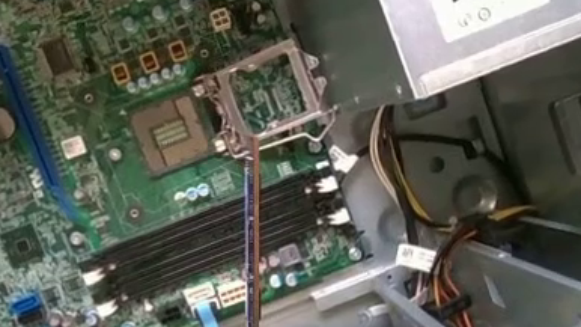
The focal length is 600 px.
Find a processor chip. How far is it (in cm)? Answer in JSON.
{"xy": [169, 128], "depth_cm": 36.0}
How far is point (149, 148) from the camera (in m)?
0.361
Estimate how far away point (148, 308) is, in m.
0.361
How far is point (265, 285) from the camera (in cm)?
37.2
